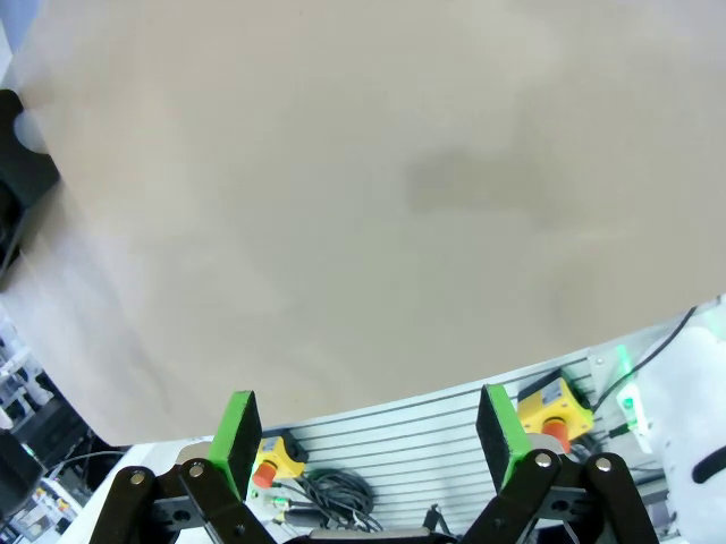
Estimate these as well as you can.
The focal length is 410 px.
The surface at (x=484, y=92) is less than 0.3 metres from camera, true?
Yes.
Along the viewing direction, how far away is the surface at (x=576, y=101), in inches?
9.0 inches.
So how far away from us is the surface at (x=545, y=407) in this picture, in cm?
45.2 centimetres.
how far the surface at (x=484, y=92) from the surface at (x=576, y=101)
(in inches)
2.5 inches.
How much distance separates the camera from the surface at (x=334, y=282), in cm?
35.0 centimetres.
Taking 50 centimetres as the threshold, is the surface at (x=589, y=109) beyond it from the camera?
No.
